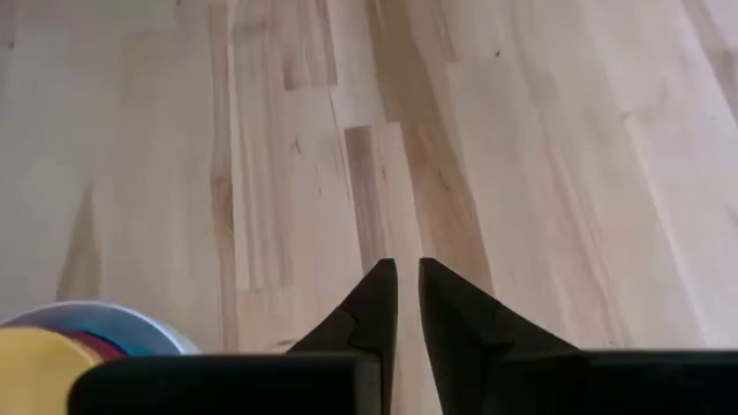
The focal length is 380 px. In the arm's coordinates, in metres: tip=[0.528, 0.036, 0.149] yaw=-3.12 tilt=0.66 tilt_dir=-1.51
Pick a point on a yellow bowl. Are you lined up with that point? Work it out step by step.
Yellow bowl: pixel (44, 359)
Spot straight below the gripper: (396, 302)
Offset right in the image: about -0.173 m
Offset up in the image: about -0.032 m
Image right, in the arm's axes = (cos(yaw), sin(yaw)) = (cos(-3.12), sin(-3.12)) = (-1.000, -0.022)
Image up, in the arm's axes = (-sin(yaw), cos(yaw)) = (0.022, -1.000)
Move = offset right * image right + offset up * image up = -0.173 * (-1.000, -0.022) + (-0.032) * (0.022, -1.000) = (0.172, 0.036) m
New position = tip + move = (0.528, 0.036) + (0.172, 0.036) = (0.700, 0.072) m
Distance to move = sqrt(0.172^2 + 0.036^2) = 0.176 m
Lined up (within 0.02 m)? 0.176 >= 0.02, so no
